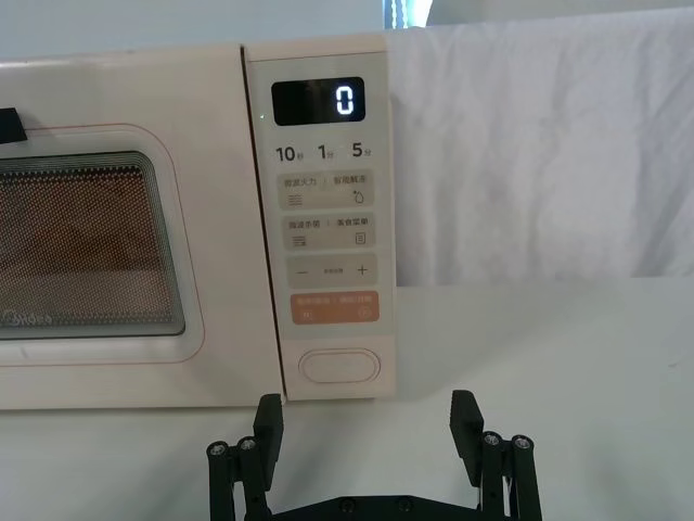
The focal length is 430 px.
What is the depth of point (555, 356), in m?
0.37
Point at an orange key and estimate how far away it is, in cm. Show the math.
Position in the image: (334, 308)
Edges: (292, 309), (378, 306)
Span in the image = sqrt((378 - 292)^2 + (309 - 306)^2) = 86 px
Physical span: about 5.8 cm
Distance from the camera = focal length * physical span / span in the image = 430 * 5.8 / 86 = 29.0 cm
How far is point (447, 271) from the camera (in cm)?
61.9
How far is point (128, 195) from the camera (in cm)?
26.9
